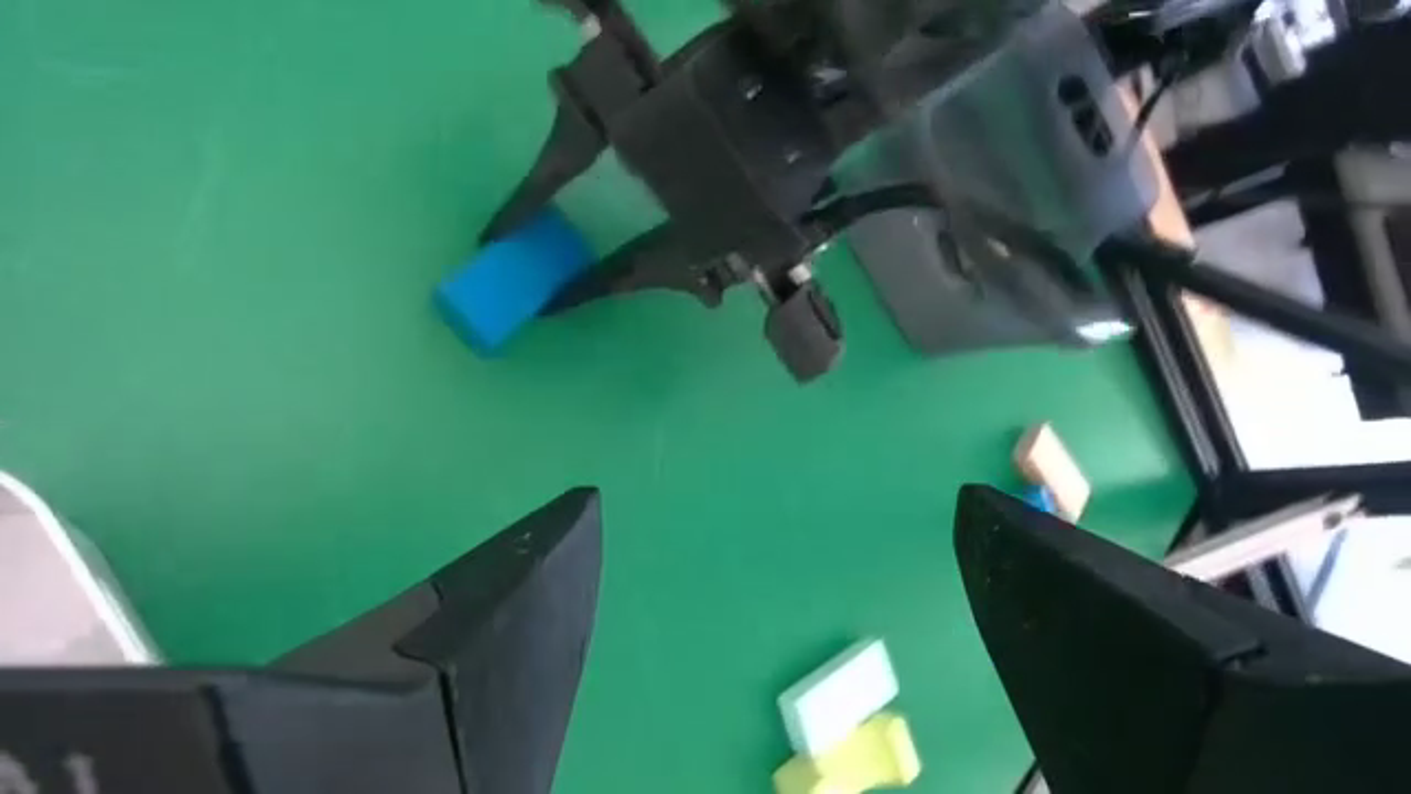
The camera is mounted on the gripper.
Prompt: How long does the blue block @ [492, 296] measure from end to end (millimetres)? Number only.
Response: 59

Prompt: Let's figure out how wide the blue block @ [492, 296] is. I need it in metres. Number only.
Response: 0.029

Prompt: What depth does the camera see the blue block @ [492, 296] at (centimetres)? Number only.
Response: 26.8

